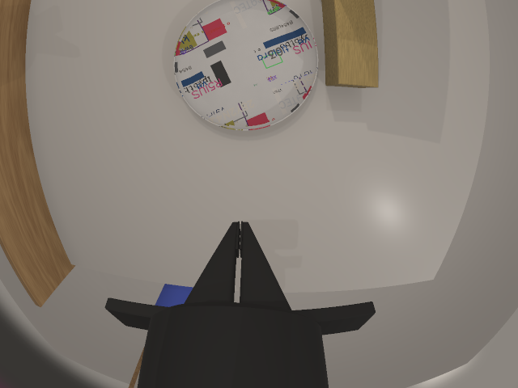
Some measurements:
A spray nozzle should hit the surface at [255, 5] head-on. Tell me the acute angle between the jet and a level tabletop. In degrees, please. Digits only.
55
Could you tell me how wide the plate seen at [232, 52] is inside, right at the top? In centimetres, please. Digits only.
15.7
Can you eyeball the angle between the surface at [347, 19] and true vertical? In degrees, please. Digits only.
90
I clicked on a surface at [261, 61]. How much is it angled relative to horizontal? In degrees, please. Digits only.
0
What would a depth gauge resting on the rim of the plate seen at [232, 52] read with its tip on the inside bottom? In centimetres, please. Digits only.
1.3
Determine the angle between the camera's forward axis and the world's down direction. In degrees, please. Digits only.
24
